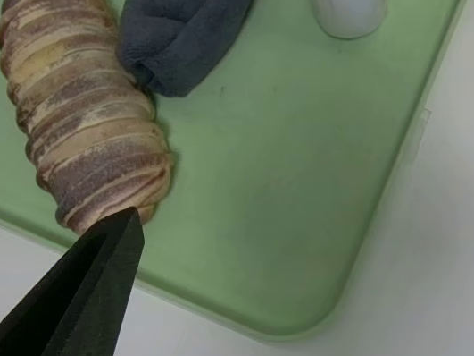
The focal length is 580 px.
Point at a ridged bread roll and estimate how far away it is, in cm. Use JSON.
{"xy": [97, 154], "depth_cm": 28.1}
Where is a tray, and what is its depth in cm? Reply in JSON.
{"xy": [288, 131], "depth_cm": 31.1}
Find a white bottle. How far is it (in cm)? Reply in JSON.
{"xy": [355, 4], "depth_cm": 28.2}
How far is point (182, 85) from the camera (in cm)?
30.9
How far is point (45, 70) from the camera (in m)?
0.29
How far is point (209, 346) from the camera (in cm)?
29.8
